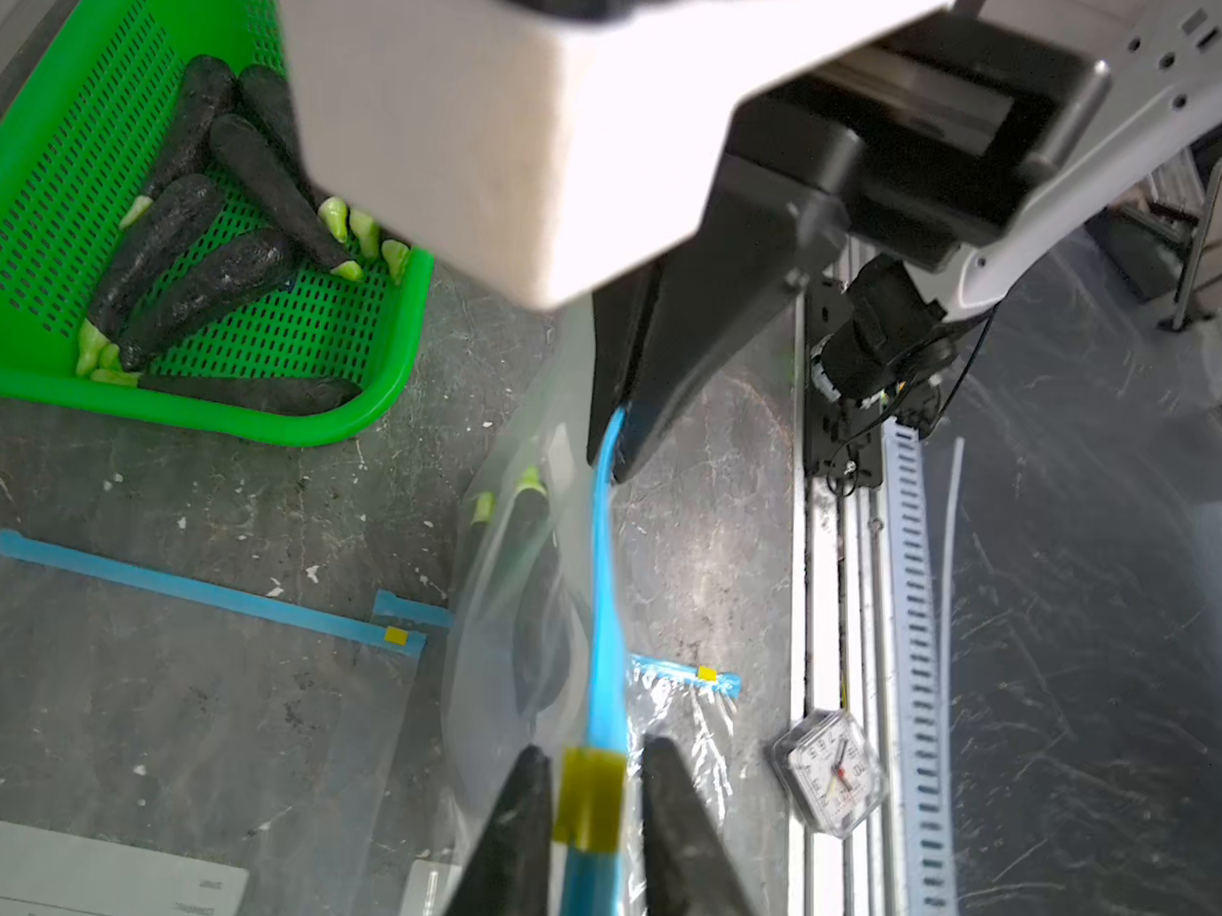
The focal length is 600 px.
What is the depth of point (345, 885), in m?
0.35
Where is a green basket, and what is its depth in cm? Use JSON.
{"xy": [15, 252], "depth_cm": 36.2}
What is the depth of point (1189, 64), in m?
0.26
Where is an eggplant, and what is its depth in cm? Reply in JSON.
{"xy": [245, 155], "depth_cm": 44.9}
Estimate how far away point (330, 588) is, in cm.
40.0
